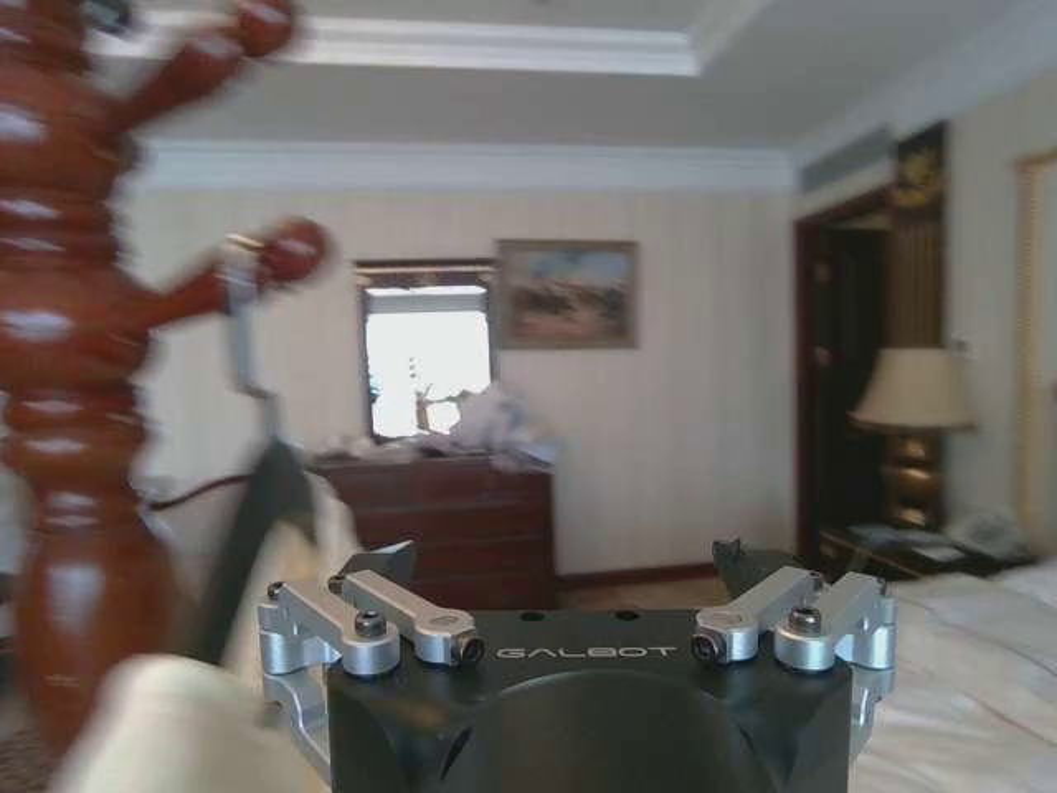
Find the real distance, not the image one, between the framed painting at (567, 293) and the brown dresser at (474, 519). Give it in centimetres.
It's about 136.8 centimetres.
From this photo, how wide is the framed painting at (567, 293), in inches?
Close to 31.2 inches.
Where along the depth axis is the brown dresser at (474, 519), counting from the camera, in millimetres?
Close to 3174 millimetres.
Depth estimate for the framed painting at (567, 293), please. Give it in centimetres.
366.3 centimetres.
